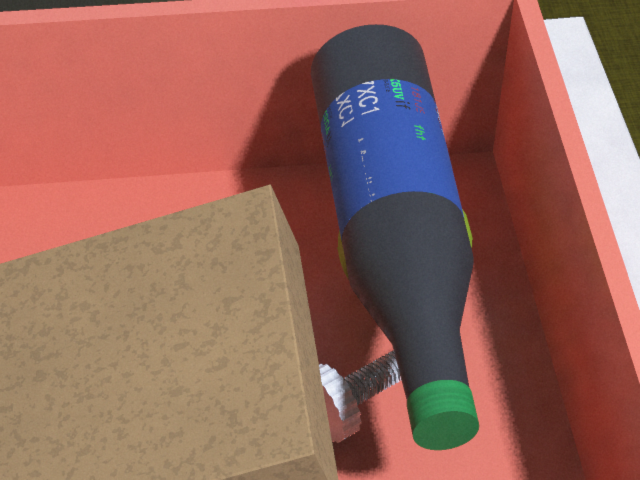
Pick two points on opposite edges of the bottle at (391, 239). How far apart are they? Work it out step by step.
Real size ≈ 5.9 cm
Edge pixels: (343, 249), (465, 225)
Size in the image = √((465 - 343)² + (249 - 225)²) = 124 px
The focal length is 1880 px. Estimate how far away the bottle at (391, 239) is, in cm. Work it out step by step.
Depth = focal length · real size / size in the image = 1880 · 5.9 / 124 = 89.5 cm
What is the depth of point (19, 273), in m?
0.869
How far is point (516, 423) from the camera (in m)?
0.951
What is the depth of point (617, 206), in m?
1.063
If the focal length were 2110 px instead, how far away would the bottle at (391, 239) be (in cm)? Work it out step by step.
Depth = focal length · real size / size in the image = 2110 · 5.9 / 124 = 100.4 cm
